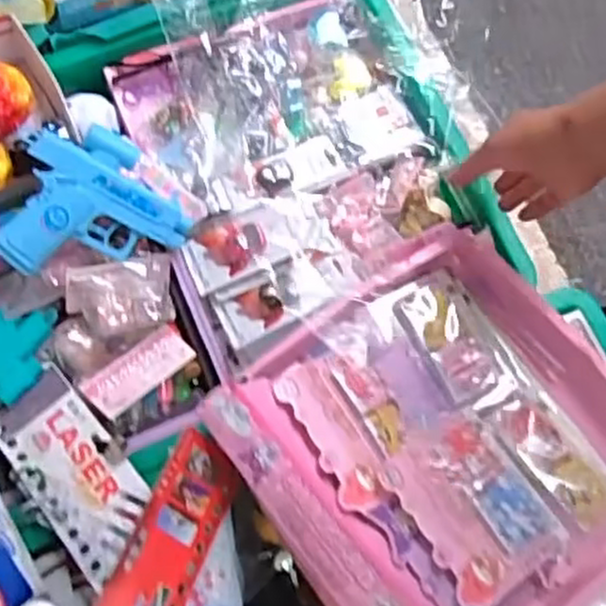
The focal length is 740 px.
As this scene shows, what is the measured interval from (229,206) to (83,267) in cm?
15.1

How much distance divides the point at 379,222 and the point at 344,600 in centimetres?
32.7

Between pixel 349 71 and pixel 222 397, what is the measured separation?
374 mm

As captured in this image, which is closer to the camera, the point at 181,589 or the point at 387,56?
the point at 181,589

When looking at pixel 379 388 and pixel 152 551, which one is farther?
pixel 379 388

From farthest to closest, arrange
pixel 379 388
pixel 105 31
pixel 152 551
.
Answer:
pixel 105 31, pixel 379 388, pixel 152 551

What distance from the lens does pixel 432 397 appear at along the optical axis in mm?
596

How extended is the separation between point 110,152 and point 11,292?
0.152 m

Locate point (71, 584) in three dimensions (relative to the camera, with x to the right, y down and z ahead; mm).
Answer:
(-171, 205, 562)

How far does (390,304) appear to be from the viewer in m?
0.633

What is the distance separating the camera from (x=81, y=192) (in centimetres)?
57.2

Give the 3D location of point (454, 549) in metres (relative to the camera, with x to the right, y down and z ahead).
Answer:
(0.102, 0.167, 0.542)

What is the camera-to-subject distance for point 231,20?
2.241 ft

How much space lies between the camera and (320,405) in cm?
57.5

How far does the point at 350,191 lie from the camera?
0.687 m

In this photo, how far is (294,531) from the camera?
1.704 feet

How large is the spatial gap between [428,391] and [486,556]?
0.396ft

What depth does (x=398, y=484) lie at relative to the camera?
0.558 meters

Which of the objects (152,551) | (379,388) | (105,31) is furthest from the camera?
(105,31)

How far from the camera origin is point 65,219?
56.8 cm

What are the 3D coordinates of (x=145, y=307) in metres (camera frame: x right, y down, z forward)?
(-0.131, 0.002, 0.611)

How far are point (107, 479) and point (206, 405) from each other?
94 mm

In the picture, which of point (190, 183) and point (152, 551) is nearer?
point (152, 551)
